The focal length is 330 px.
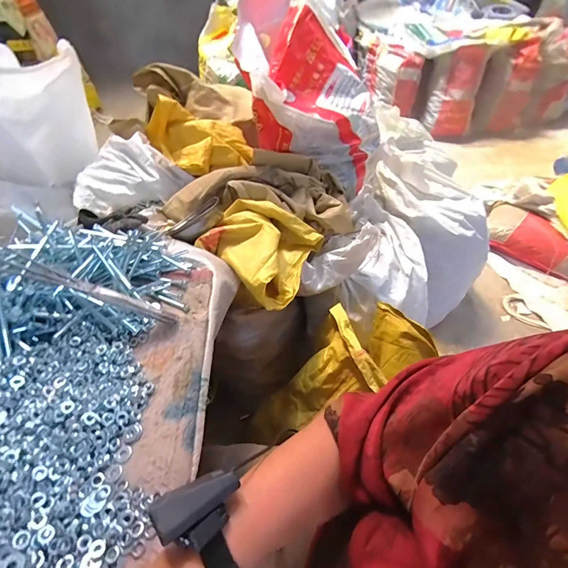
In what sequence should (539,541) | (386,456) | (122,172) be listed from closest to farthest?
(539,541) → (386,456) → (122,172)

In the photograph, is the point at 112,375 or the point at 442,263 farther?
the point at 442,263

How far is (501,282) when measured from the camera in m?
1.379

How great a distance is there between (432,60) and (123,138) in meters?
2.090

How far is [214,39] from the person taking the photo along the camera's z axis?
2.009m

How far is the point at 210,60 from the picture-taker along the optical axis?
6.547 feet

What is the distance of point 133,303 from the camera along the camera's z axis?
1.527 feet

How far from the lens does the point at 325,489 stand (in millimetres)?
299

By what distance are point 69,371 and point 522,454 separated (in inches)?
18.79

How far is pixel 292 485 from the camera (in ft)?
0.979

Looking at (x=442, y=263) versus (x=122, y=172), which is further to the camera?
(x=442, y=263)

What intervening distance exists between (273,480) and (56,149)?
1.142m

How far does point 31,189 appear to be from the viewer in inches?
38.45

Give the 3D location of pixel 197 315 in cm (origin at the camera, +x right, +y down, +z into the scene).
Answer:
(-13.4, 4.9, 50.7)

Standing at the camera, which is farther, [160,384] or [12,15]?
[12,15]

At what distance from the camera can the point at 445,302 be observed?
1.135 meters

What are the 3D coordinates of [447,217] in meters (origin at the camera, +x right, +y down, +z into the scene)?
(0.502, -0.206, 1.008)

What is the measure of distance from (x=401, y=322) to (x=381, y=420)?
387 millimetres

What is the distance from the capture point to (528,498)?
16.5cm

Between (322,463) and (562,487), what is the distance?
0.635ft

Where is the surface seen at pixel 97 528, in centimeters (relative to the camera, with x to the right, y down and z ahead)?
(-18.9, 24.7, 33.2)

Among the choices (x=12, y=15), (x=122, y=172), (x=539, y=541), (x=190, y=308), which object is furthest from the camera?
(x=12, y=15)

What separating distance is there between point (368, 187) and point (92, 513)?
0.788 m
